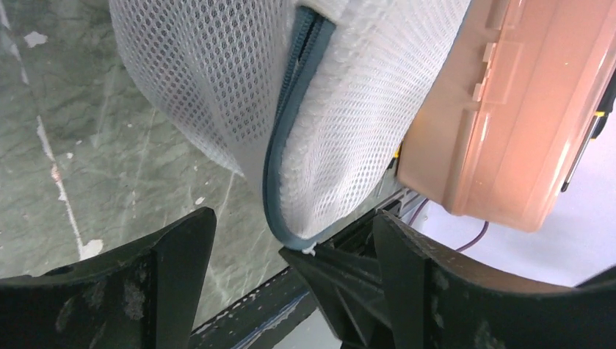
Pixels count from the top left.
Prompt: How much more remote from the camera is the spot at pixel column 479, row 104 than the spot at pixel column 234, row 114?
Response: 26.6 cm

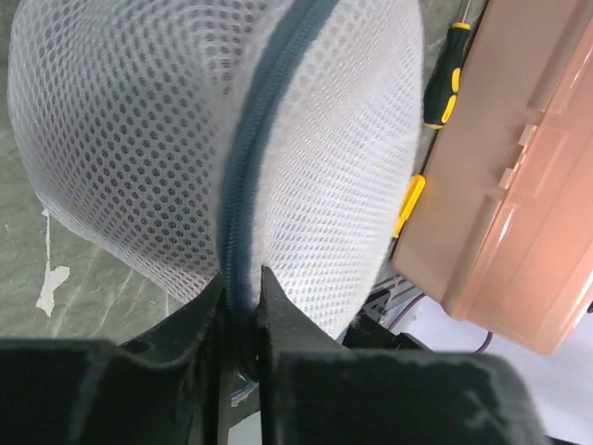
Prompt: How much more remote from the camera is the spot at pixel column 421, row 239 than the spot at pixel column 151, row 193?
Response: 40.4 cm

